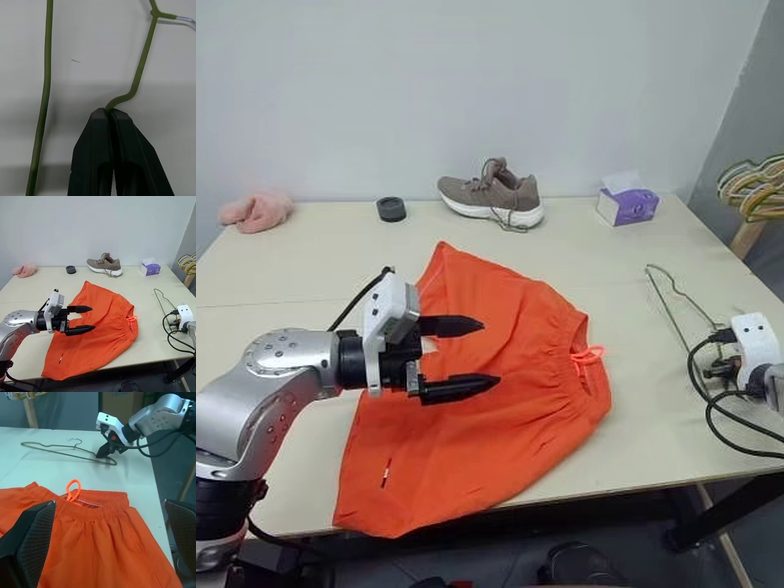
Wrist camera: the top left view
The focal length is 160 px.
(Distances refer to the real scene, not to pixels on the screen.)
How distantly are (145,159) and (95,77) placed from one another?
0.060 metres

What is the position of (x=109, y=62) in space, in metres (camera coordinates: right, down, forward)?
(0.008, -0.024, 0.109)

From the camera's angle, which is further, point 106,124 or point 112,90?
point 112,90

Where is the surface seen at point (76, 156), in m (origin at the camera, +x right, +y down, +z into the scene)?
(-0.008, 0.023, 0.062)

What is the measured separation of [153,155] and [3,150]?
0.249ft

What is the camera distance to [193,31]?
0.410 ft

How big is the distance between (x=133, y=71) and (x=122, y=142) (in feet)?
0.188

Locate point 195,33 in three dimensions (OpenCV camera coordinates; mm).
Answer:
(74, -50, 125)

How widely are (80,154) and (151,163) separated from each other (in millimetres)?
28

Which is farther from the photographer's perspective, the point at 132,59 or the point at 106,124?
the point at 132,59

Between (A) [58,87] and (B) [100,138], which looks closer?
(B) [100,138]

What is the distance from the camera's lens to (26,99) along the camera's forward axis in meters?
0.091

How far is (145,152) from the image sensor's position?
0.065 m

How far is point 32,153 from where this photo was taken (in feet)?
0.277

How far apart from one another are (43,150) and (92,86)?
0.048 m

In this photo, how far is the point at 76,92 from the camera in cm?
10.0

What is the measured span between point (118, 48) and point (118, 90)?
31mm

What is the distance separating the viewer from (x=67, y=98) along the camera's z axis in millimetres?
98

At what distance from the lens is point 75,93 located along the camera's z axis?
10.0 cm

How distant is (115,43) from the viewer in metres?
0.113

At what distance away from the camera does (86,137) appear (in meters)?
0.068
